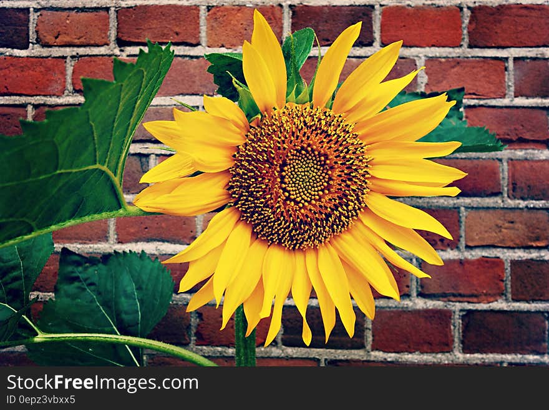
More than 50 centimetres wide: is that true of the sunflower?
nope
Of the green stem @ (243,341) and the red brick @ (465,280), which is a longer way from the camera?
red brick
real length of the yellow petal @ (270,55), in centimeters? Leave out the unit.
7.1
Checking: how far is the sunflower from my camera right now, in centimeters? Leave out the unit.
45.8
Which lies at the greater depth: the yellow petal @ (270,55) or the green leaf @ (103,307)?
green leaf
